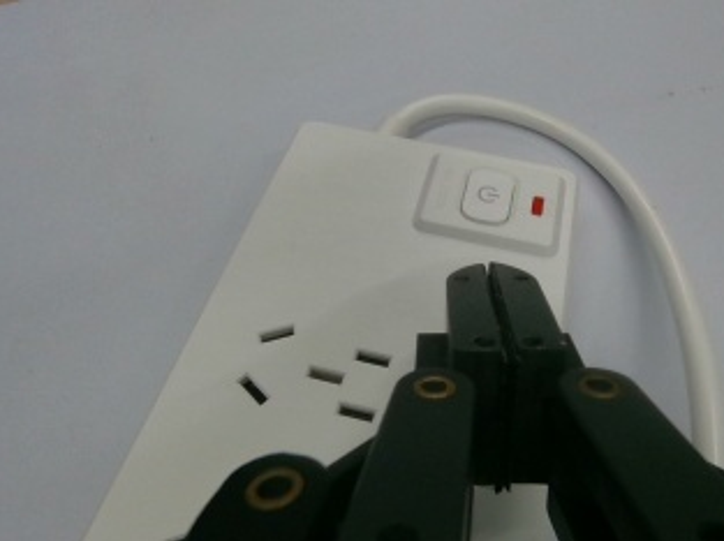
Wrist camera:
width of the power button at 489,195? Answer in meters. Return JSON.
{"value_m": 0.012}
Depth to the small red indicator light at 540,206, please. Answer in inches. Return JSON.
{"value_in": 5.4}
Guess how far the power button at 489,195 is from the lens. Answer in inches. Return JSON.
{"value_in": 5.4}
